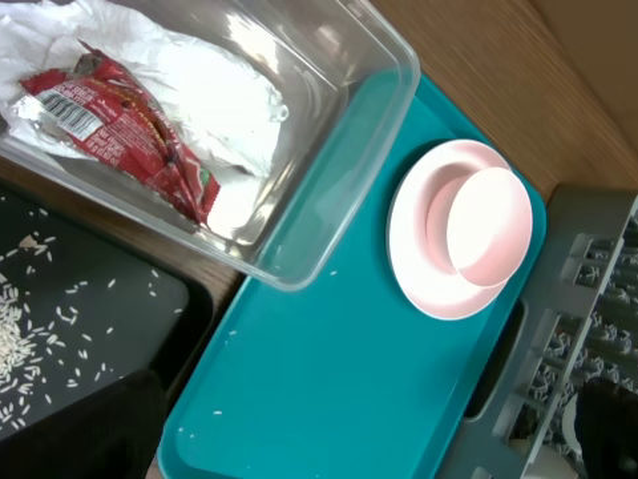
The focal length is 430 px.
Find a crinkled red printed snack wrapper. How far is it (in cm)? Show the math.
Location: (97, 108)
Edge pixels: (106, 162), (148, 93)
Size in the image = sqrt((148 - 106)^2 + (162 - 93)^2) = 81 px
Actual size ≈ 5.0 cm
Depth = focal length * actual size / size in the image = 430 * 5.0 / 81 = 26.5 cm
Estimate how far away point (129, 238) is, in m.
0.309
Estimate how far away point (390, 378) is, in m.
0.447
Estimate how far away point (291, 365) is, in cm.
38.6
